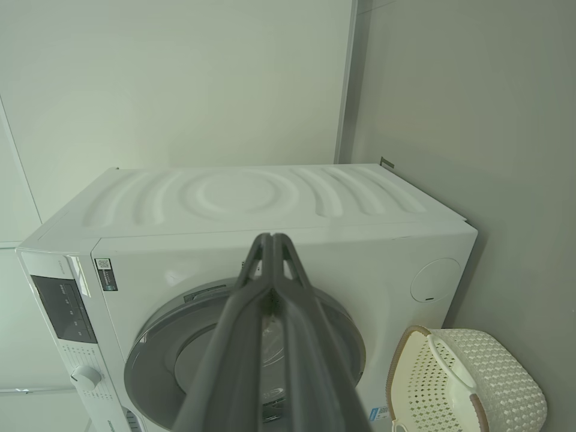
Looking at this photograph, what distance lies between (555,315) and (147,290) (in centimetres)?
63.7

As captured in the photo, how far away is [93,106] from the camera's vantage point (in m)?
0.913

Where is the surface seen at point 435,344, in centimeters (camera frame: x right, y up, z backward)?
(27.0, -23.5, -54.4)

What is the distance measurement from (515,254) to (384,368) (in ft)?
1.178

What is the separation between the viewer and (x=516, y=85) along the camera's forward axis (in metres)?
0.530

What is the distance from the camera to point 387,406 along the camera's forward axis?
70.6 cm

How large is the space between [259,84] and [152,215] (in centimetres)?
63.8

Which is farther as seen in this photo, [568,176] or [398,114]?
[398,114]

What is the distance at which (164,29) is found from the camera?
2.899ft

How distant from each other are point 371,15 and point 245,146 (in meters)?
0.584

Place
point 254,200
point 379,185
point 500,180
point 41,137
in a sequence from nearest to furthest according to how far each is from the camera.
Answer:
point 500,180, point 254,200, point 379,185, point 41,137

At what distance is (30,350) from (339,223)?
5.061ft

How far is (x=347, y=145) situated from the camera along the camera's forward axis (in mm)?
1197

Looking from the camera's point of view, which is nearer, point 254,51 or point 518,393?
point 518,393

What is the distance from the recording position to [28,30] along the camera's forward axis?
0.802m

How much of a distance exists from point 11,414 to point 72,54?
160.1cm

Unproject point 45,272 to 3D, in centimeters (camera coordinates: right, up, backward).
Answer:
(-39.3, -9.1, -43.6)

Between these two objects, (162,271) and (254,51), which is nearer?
(162,271)

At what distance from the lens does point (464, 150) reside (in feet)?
2.085

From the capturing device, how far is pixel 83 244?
0.453 meters

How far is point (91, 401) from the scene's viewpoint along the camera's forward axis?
54.7cm

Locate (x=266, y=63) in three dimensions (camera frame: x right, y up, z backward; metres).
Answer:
(-0.073, 0.491, -0.980)

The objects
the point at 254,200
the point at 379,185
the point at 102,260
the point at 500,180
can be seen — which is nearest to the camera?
the point at 102,260
